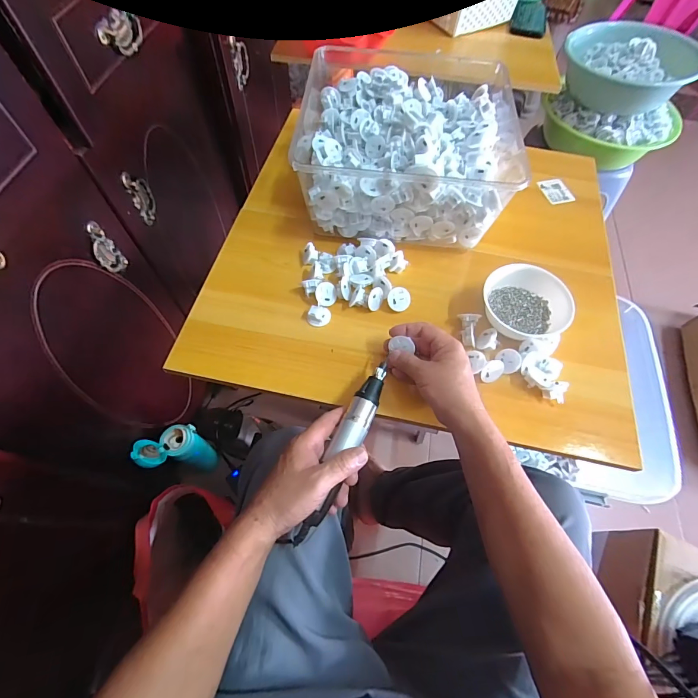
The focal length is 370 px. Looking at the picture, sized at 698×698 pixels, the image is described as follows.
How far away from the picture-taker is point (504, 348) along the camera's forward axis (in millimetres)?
502

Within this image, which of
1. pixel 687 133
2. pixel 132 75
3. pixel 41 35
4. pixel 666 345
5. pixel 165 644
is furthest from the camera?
pixel 687 133

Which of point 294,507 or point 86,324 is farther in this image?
point 86,324

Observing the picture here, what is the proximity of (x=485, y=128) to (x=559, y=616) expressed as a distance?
0.59 metres

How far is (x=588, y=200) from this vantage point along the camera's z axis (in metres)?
0.63

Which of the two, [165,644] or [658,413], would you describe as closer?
[165,644]

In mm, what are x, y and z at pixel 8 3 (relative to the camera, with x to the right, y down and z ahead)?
(-310, -315, 339)

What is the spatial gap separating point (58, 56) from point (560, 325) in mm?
652

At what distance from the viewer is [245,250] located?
56.8 centimetres

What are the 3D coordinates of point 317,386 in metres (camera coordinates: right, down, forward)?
(-0.040, 0.048, 0.477)

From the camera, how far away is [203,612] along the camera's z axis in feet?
1.02

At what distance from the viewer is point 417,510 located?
61.8 centimetres

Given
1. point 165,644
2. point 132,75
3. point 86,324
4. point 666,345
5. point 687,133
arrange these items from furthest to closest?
point 687,133, point 666,345, point 86,324, point 132,75, point 165,644

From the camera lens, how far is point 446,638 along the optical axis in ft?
1.42

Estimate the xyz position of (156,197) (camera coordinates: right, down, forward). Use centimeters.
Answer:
(-31.4, -24.6, 60.7)

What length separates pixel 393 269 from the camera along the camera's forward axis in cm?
54.8

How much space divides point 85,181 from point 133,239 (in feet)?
0.37

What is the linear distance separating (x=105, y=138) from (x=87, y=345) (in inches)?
11.66

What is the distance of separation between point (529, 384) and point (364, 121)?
43.8cm

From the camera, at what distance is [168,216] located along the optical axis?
2.114ft

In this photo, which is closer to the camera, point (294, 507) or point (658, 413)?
point (294, 507)

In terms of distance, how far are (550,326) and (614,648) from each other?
13.52 inches

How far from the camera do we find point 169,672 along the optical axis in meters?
0.29
